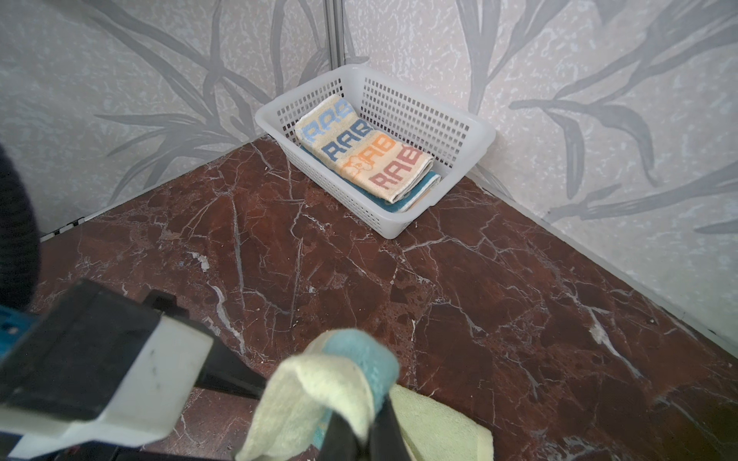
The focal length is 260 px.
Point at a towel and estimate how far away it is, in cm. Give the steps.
Position in the image: (380, 164)
Endpoints: (306, 113), (415, 185)
Size in pixels = sqrt((415 - 306)^2 + (185 - 113)^2) = 131 px
Actual size: about 25.2 cm
Distance from the camera = focal length * actual size / size in pixels = 260 * 25.2 / 131 = 50.0 cm
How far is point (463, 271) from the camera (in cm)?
40.0
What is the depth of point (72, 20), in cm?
39.0
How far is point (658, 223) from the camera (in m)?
0.353
